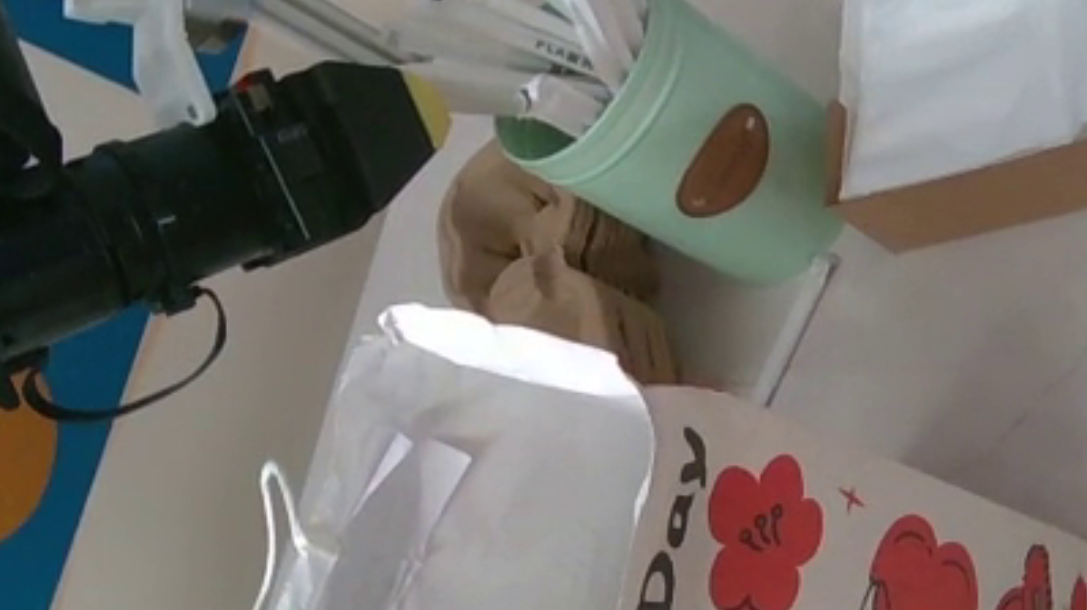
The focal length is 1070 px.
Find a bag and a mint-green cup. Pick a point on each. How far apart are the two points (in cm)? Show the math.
Bag: at (810, 581), depth ≈ 26.6 cm
Mint-green cup: at (706, 151), depth ≈ 48.2 cm
Offset across the image ≈ 14.2 cm
Depth offset = 48.2 − 26.6 = 21.6 cm
Straight-line distance = √(offset across the image² + depth offset²) = √(14.2² + 21.6²) = 25.8 cm
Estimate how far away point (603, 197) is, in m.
0.494
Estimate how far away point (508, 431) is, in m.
0.339
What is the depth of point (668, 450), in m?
0.221
